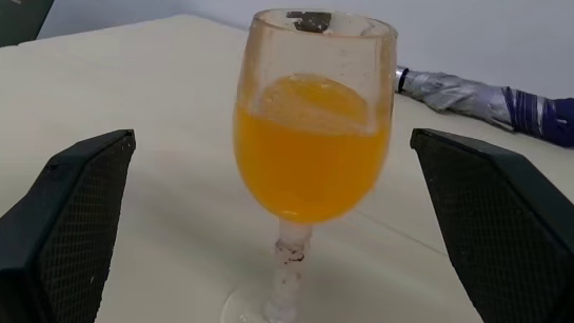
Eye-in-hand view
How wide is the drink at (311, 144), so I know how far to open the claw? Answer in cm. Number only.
7.2

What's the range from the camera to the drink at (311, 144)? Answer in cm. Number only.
17.8

